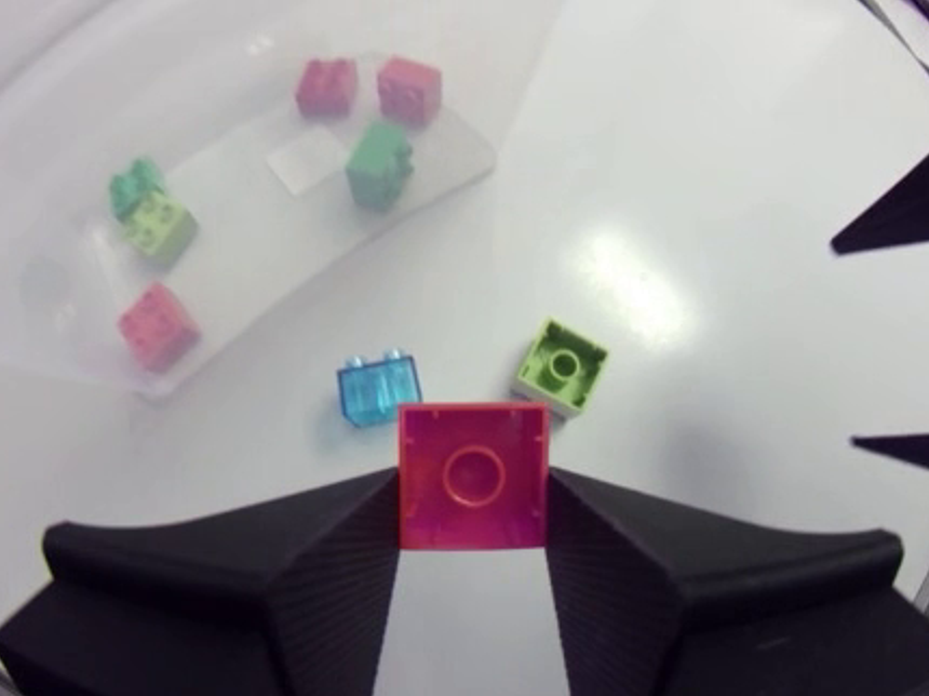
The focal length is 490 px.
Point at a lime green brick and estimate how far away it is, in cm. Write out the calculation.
Pixel: (562, 366)
Edge pixels: (529, 353), (592, 386)
Size in the image = sqrt((592 - 529)**2 + (386 - 353)**2) = 71 px
Real size ~ 3.2 cm
Depth = focal length * real size / size in the image = 490 * 3.2 / 71 = 22.1 cm
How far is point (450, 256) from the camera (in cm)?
24.2
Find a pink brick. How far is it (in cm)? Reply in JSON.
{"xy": [158, 329], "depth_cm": 16.4}
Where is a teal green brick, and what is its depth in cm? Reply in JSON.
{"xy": [379, 161], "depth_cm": 18.1}
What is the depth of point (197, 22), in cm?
7.1
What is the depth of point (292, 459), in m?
0.207
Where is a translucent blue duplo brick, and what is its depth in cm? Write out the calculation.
Pixel: (379, 383)
Edge pixels: (339, 396), (417, 380)
Size in the image = sqrt((417 - 339)**2 + (396 - 380)**2) = 80 px
Real size ~ 3.2 cm
Depth = focal length * real size / size in the image = 490 * 3.2 / 80 = 19.6 cm
